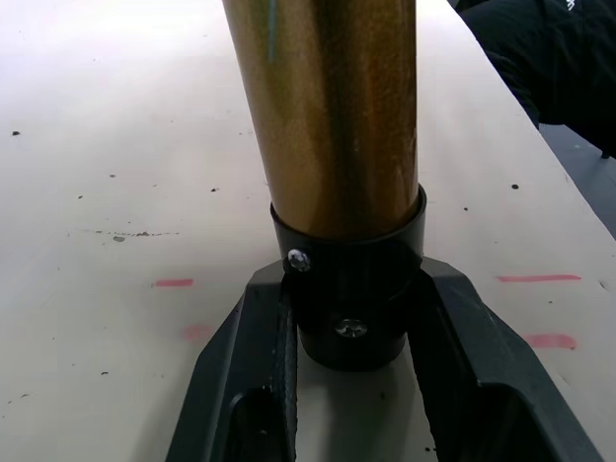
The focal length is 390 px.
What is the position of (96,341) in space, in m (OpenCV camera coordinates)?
(-0.057, 0.029, 0.104)

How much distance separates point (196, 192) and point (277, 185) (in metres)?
0.08

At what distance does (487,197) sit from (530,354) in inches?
3.46

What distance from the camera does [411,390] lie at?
9.1 cm

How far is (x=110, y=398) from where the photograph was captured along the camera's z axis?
0.303ft

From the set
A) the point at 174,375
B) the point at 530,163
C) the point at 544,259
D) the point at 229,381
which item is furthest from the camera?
the point at 530,163

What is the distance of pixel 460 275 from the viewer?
0.07m

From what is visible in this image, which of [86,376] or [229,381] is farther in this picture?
[86,376]

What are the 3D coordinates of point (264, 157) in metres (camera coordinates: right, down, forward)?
(-0.008, -0.013, 0.068)

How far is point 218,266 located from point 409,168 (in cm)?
7.2

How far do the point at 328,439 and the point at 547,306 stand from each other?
0.07 meters

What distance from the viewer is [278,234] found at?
75 mm

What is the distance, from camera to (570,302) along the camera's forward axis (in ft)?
0.35

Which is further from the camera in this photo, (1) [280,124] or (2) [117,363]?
(2) [117,363]

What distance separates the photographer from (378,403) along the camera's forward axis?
0.09 meters

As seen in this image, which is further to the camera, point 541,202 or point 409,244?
point 541,202

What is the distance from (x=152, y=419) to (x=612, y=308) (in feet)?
0.40

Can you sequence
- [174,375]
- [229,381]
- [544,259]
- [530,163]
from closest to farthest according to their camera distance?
1. [229,381]
2. [174,375]
3. [544,259]
4. [530,163]

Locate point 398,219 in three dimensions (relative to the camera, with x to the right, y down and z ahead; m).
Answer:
(0.016, -0.002, 0.068)

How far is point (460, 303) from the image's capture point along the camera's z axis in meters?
0.07

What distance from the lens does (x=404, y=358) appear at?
96mm

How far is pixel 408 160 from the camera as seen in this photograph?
65 mm
